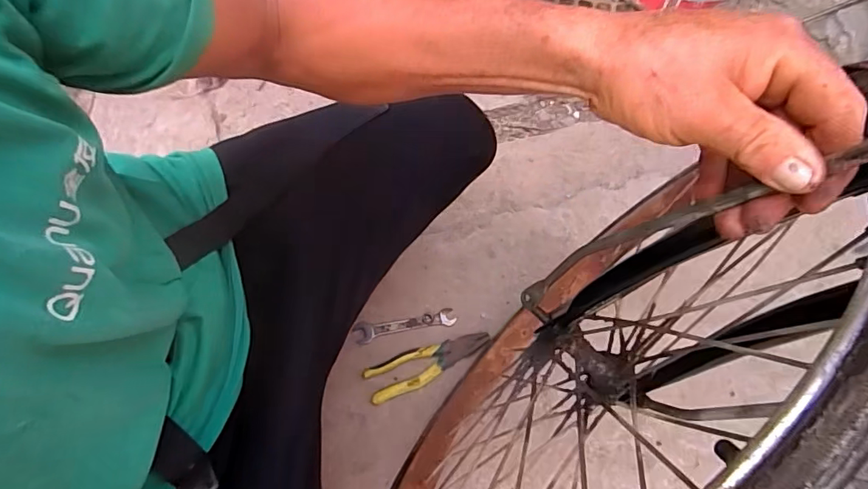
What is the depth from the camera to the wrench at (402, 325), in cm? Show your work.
Opposite edges: (352, 333), (452, 312)
True span across the view ≈ 16.3 cm
Span in pixels = sqrt((452 - 352)^2 + (333 - 312)^2) = 102 px
Focal length ≈ 480 px
Distance = focal length * true span / span in pixels = 480 * 16.3 / 102 = 76.7 cm
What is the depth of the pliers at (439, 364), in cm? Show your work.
Opposite edges: (367, 378), (485, 332)
True span across the view ≈ 19.3 cm
Span in pixels = sqrt((485 - 367)^2 + (378 - 332)^2) = 127 px
Distance = focal length * true span / span in pixels = 480 * 19.3 / 127 = 72.9 cm
